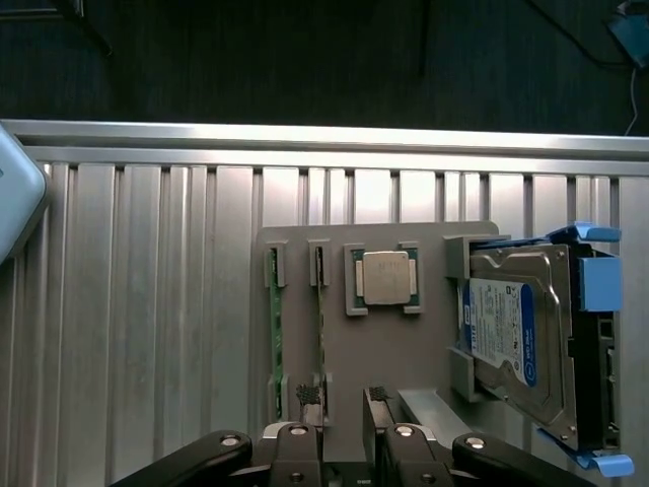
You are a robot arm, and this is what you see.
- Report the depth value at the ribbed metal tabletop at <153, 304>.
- About 34.2 centimetres.
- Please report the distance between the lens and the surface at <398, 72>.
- About 124.1 centimetres.
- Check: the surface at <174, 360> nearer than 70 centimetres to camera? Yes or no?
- Yes.
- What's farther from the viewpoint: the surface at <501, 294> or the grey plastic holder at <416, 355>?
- The grey plastic holder at <416, 355>.
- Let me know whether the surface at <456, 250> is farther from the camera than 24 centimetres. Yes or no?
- Yes.
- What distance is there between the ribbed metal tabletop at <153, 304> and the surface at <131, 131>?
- About 15.2 centimetres.
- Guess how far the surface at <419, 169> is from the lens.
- About 35.4 centimetres.
